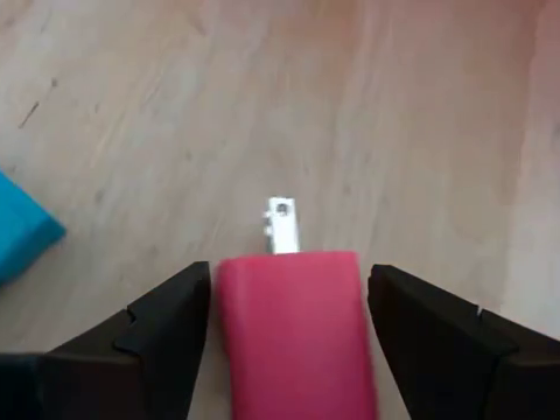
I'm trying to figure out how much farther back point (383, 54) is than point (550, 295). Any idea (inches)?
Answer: 0.8 inches.
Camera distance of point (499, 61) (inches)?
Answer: 6.4 inches.
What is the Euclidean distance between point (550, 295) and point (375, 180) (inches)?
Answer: 2.7 inches.
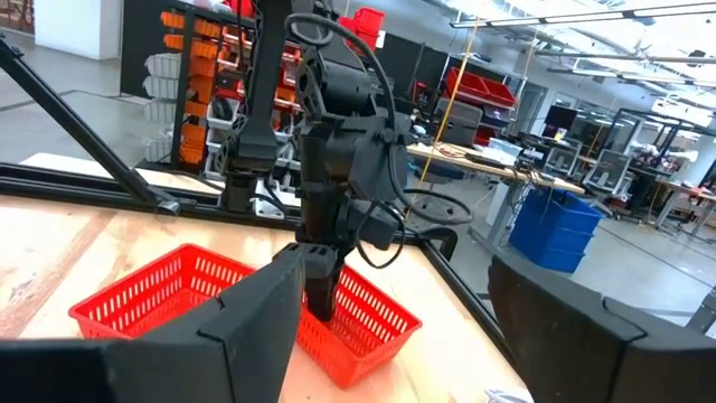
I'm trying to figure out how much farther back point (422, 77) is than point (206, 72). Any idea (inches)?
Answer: 91.0 inches.
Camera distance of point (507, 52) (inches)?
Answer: 187.1 inches.
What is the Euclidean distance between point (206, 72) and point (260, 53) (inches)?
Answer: 81.7 inches.
